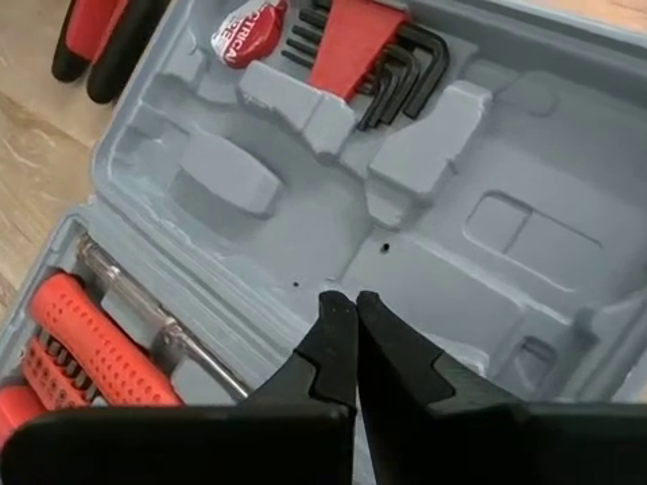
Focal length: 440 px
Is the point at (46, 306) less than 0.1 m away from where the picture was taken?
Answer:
Nope
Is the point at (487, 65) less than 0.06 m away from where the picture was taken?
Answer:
Nope
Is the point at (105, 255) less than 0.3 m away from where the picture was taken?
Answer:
Yep
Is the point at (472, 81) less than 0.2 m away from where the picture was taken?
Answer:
Yep
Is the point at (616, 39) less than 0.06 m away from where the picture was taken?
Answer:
Nope
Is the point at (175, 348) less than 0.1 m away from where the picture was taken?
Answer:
Nope
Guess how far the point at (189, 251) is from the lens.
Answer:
0.162 m
